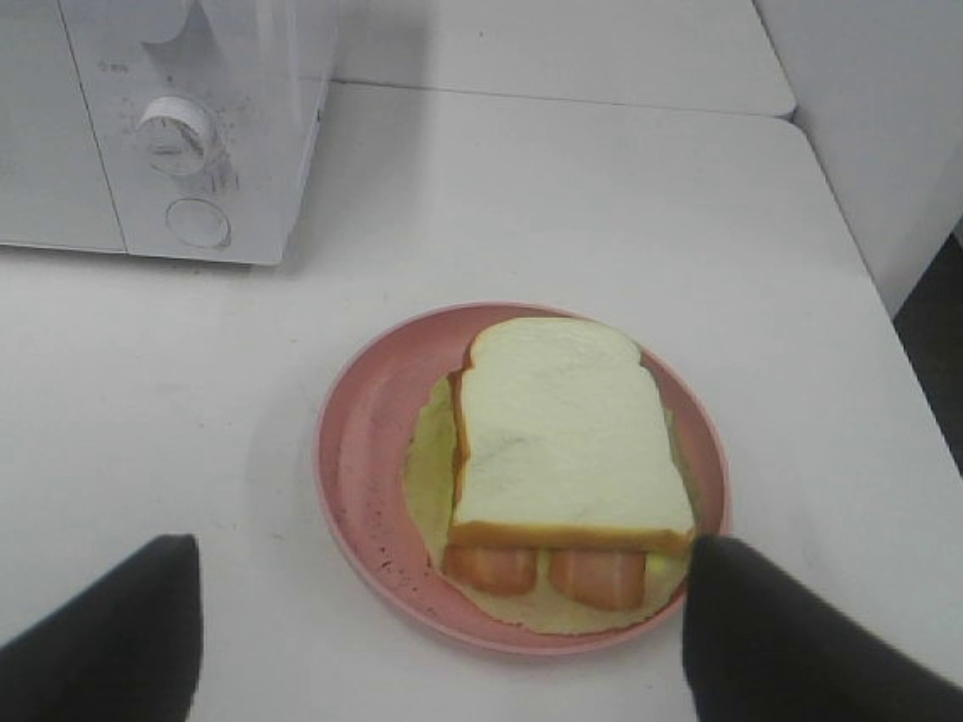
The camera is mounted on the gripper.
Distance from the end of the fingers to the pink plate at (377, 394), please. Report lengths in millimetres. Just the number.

347

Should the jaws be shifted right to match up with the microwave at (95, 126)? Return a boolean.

False

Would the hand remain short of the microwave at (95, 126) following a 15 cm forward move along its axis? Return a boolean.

True

